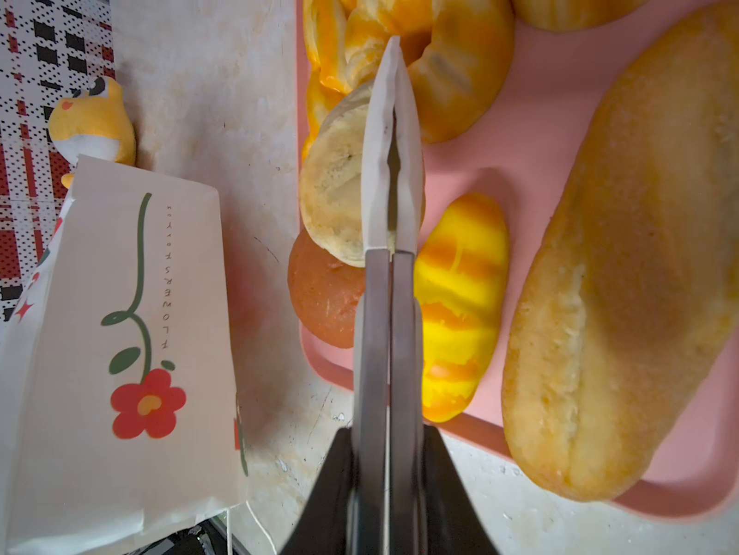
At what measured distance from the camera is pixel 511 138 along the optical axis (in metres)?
0.17

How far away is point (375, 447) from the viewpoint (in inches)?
3.10

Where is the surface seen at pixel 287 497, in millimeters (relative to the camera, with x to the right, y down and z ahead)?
(-87, 222, 343)

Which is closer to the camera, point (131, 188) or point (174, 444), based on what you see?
point (174, 444)

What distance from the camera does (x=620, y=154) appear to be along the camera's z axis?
0.354 ft

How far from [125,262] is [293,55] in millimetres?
204

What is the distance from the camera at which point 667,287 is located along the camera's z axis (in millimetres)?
101

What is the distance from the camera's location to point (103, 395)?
194mm

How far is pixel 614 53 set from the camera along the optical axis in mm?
137

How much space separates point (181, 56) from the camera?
371mm

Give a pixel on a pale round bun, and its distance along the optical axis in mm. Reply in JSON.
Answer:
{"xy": [337, 201], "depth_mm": 130}

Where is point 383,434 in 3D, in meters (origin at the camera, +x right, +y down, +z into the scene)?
(0.004, 0.037, 0.080)

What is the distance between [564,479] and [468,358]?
63 mm

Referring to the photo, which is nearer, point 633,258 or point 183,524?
point 633,258

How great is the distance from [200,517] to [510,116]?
0.28 m

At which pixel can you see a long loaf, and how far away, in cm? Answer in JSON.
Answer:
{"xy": [649, 264], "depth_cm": 10.2}

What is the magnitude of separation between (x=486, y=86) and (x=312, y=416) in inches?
11.22

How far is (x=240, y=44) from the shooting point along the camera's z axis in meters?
0.30

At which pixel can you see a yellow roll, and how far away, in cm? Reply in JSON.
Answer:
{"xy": [457, 308], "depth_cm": 16.1}

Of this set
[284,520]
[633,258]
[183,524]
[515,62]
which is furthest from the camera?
[284,520]
